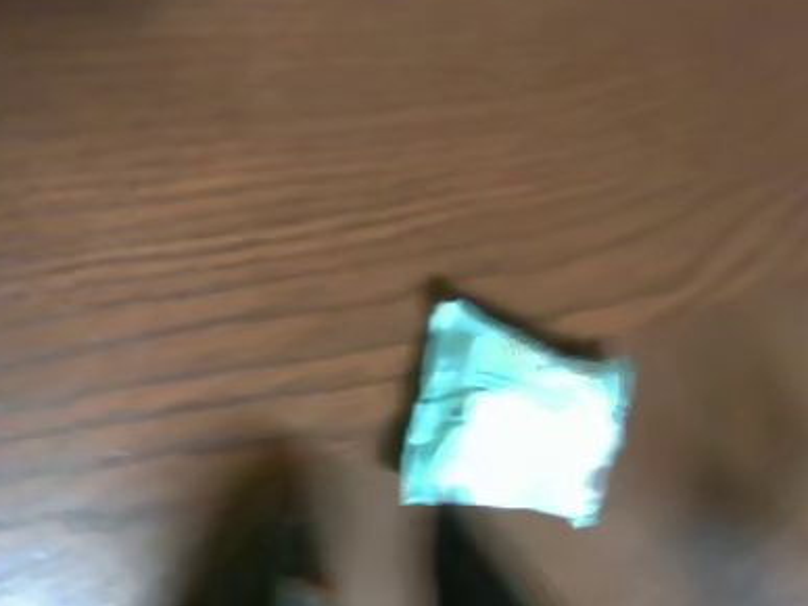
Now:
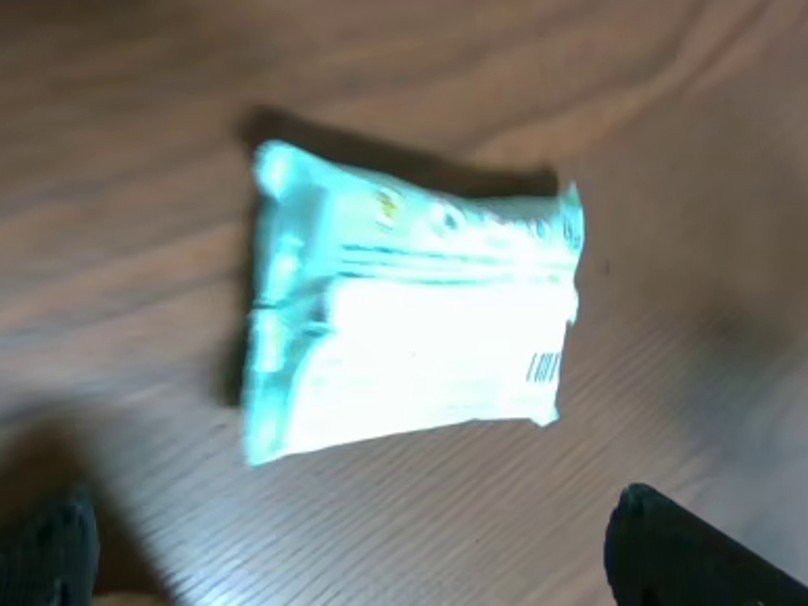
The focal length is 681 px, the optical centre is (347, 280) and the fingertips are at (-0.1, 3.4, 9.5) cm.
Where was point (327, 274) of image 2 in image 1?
[468, 386]
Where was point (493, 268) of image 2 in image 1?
[563, 402]
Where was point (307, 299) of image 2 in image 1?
[451, 401]
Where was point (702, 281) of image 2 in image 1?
[702, 444]
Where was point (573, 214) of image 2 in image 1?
[612, 376]
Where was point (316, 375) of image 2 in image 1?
[452, 451]
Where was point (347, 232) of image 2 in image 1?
[483, 362]
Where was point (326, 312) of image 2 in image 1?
[463, 411]
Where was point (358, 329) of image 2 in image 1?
[482, 424]
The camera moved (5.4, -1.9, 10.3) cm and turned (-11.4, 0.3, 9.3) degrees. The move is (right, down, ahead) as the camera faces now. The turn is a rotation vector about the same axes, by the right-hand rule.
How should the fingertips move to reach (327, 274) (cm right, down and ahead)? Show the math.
In image 1: (468, 386)
Lens distortion: small
Corrected for the turn = (468, 386) rotated by (11.4, -0.3, -9.3) degrees = (468, 230)
Shift in x = 468 - 327 = 141 px
Pixels from centre = 468 - 347 = 121 px
Depth = (focal length × move right - pixels from centre × move ahead) / shift = (681 × 5.4 - 121 × 10.3) / 141 = (3677.4 - 1246.3) / 141 = 2431.1 / 141 = 17.2 cm
Right of the camera = (x - centre x) × depth / focal length = (327 - 347) × 17.2 / 681 = -0.5 cm
Down from the camera = (y - centre y) × depth / focal length = (274 - 280) × 17.2 / 681 = -0.2 cm
Offset = (right, down, depth) - fingertips = (-0.5, -0.2, 17.2) - (-0.1, 3.4, 9.5) = (-0.4, -3.6, 7.7) cm
If I closed now, would that point be between the fingertips? no
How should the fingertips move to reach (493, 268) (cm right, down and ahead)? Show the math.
In image 1: (563, 402)
Lens distortion: small
Corrected for the turn = (563, 402) rotated by (11.4, -0.3, -9.3) degrees = (563, 230)
Shift in x = 563 - 493 = 70 px
Pixels from centre = 563 - 347 = 216 px
Depth = (focal length × move right - pixels from centre × move ahead) / shift = (681 × 5.4 - 216 × 10.3) / 70 = (3677.4 - 2224.8) / 70 = 1452.6 / 70 = 20.8 cm
Right of the camera = (x - centre x) × depth / focal length = (493 - 347) × 20.8 / 681 = 4.5 cm
Down from the camera = (y - centre y) × depth / focal length = (268 - 280) × 20.8 / 681 = -0.4 cm
Offset = (right, down, depth) - fingertips = (4.5, -0.4, 20.8) - (-0.1, 3.4, 9.5) = (4.6, -3.8, 11.3) cm
If I closed now, would that point be between the fingertips? no
